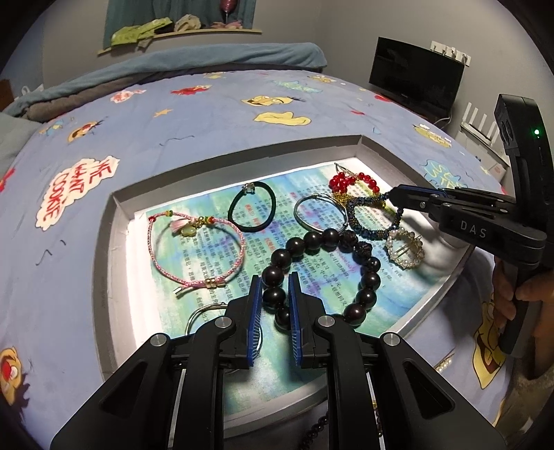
Query: Say which is more distant from the camera: the spot at <366, 67> or the TV at <416, 83>.
Result: the spot at <366, 67>
Query: The grey tray at <114, 242> and the TV at <416, 83>: distance?
Result: 1.679 meters
Query: Work out how far the spot at <177, 349> is from the spot at <332, 192>.
Result: 0.191 meters
Query: How far from the spot at <299, 264> is the spot at <367, 172>?
Result: 0.163 meters
Query: From where the camera sits, does the spot at <177, 349> lie nearer than the grey tray at <114, 242>? True or false?
Result: true
Query: How far from the camera would you say the spot at <299, 264> is?
Result: 0.153 meters
